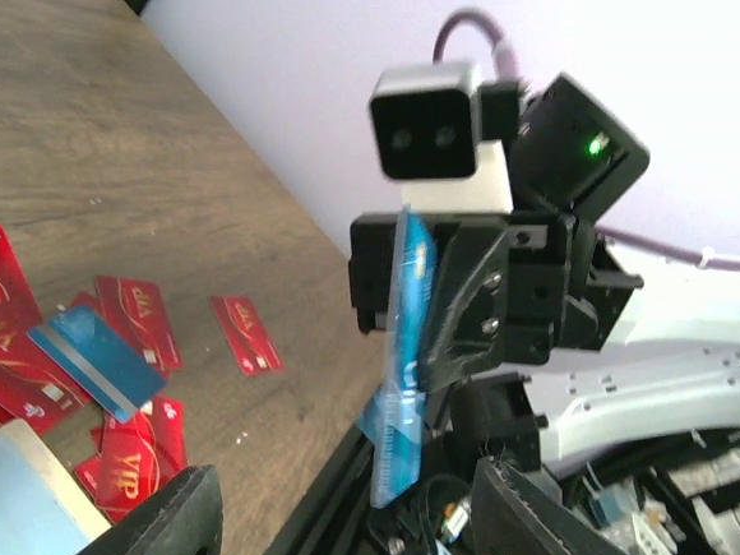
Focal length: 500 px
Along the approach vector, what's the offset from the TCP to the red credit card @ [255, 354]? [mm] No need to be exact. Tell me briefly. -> 335 mm or so.
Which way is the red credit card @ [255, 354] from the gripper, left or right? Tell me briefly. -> Hmm, left.
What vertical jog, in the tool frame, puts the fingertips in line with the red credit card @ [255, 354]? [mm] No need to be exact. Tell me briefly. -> It's 162 mm down.
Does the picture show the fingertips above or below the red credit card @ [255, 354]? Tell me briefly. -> In the picture, the fingertips are below the red credit card @ [255, 354].
